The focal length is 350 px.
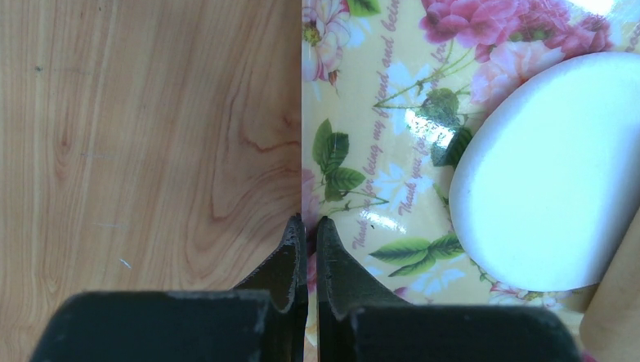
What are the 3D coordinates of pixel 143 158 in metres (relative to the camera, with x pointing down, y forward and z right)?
(-0.009, 0.144, -0.072)

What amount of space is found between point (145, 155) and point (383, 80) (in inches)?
3.88

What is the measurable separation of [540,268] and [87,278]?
213 millimetres

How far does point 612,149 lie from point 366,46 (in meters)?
0.09

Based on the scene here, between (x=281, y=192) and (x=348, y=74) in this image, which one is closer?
(x=348, y=74)

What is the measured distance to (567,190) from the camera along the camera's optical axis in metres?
0.13

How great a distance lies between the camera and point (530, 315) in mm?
33

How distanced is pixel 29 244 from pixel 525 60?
22.7 centimetres

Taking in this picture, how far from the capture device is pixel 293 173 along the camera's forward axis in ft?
0.47

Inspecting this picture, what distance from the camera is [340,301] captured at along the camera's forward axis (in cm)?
6.9

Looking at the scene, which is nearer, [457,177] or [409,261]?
[457,177]

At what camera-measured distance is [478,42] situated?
0.11 m

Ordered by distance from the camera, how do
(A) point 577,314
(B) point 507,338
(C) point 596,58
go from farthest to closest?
(A) point 577,314, (C) point 596,58, (B) point 507,338

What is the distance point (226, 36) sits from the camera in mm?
120

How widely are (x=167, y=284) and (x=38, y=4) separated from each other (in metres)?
0.13

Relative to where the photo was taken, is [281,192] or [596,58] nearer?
[596,58]

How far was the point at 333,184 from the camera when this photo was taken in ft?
0.46

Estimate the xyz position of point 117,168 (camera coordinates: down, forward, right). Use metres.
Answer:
(-0.005, 0.147, -0.085)

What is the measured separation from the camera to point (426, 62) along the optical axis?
0.385 feet

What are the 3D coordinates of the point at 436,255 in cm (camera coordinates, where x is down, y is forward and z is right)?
(3.3, 15.6, 5.1)

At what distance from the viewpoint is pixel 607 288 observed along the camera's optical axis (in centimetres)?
14.7

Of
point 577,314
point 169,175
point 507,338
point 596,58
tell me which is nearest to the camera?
point 507,338

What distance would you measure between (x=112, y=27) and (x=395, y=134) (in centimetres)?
10.6
